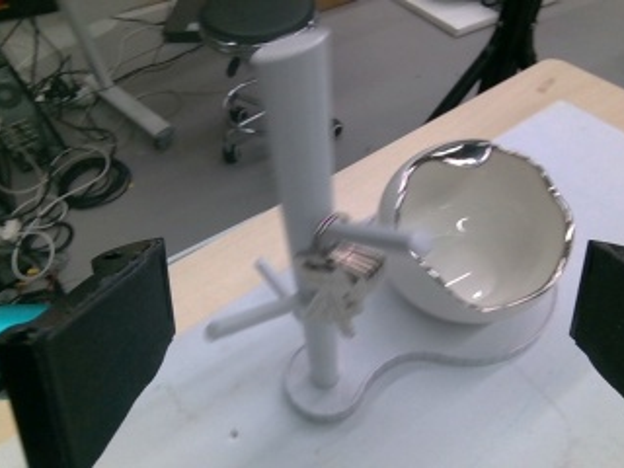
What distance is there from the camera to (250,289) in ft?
1.257

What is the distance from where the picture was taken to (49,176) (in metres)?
1.368

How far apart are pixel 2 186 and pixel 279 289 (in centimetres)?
144.8

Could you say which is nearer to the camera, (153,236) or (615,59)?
(153,236)

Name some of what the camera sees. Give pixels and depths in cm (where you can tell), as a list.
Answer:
- small ring (328, 225)
- white stand (307, 195): 14.1 cm

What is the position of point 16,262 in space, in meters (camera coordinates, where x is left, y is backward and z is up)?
(0.797, -1.171, -0.077)

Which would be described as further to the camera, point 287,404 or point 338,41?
point 338,41

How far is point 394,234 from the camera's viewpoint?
12.5cm

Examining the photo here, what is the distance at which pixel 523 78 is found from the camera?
574 millimetres

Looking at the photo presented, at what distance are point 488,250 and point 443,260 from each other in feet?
0.119

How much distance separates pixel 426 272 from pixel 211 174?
121.9 cm

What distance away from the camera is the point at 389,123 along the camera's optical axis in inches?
59.91

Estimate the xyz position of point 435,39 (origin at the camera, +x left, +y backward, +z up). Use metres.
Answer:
(-0.552, -1.854, 0.863)

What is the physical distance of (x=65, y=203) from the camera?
1.323m

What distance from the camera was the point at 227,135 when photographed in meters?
1.403

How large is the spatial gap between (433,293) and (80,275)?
1.145 meters

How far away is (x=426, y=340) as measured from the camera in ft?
1.034

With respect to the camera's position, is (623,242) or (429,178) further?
(623,242)
